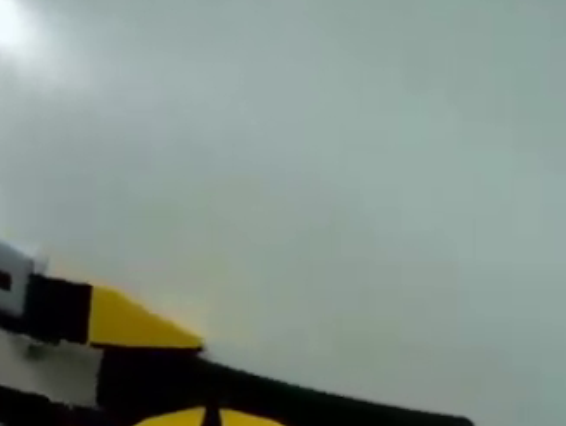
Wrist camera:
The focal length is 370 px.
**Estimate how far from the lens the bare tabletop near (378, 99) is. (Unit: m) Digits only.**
0.159

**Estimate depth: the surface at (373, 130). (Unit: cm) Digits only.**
15.4

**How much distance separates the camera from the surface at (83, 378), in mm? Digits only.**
146

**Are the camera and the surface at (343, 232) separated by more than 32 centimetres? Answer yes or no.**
No

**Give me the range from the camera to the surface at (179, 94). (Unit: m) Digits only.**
0.188

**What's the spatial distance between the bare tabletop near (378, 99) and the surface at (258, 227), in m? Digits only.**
0.080

